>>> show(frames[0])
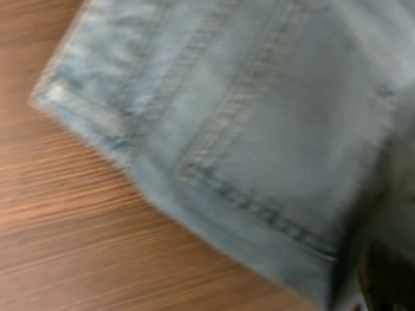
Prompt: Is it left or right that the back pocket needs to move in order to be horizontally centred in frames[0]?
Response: Left.

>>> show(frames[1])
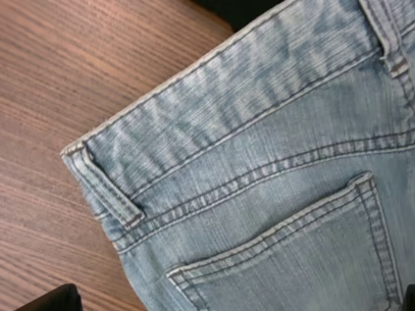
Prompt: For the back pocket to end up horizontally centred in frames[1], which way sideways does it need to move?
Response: Left.

